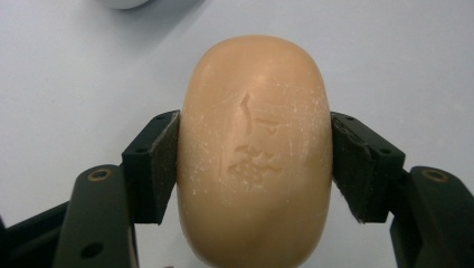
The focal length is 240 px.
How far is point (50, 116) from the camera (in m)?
0.194
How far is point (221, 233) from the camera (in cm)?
7.4
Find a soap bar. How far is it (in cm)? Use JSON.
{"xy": [255, 142], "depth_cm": 7.5}
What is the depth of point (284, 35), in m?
0.202
